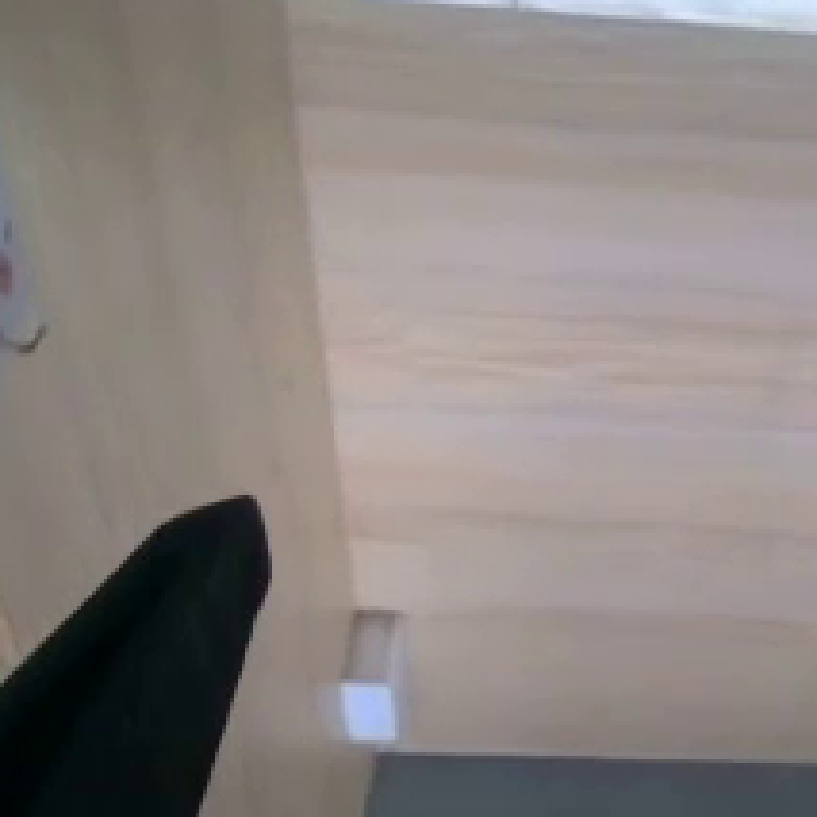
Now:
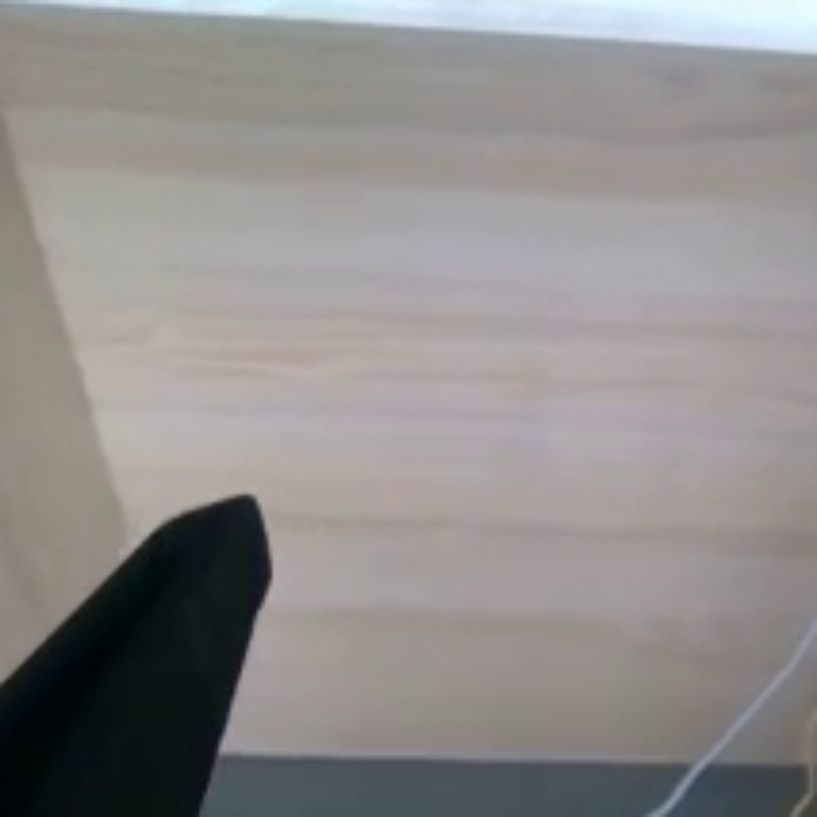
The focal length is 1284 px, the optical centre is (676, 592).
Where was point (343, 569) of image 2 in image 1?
[554, 570]
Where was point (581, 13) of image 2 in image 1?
out of view
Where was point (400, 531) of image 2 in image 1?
[618, 533]
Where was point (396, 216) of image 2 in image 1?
[673, 221]
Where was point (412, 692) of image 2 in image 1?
[599, 693]
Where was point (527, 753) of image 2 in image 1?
[703, 754]
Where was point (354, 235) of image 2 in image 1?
[627, 239]
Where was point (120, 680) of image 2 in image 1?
on the gripper
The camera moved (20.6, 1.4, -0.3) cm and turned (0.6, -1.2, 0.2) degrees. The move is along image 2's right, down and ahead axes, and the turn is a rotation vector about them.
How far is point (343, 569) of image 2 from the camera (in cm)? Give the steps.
In image 1: (554, 570)
Lens distortion: small
With the camera's turn undone = (554, 570) rotated by (-0.6, 1.2, -0.2) degrees = (581, 584)
Shift in x = 581 - 343 = 238 px
Pixels from centre = 581 - 676 = -95 px
Depth = (focal length × move right - pixels from centre × move ahead) / shift = (1284 × 20.6 - (-95) × (-0.3)) / 238 = (26450.4 - 28.5) / 238 = 26421.9 / 238 = 111.0 cm
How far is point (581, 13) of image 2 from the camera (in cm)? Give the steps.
In image 1: out of view, so can't triangulate
Depth by eye ≈ 25.7 cm
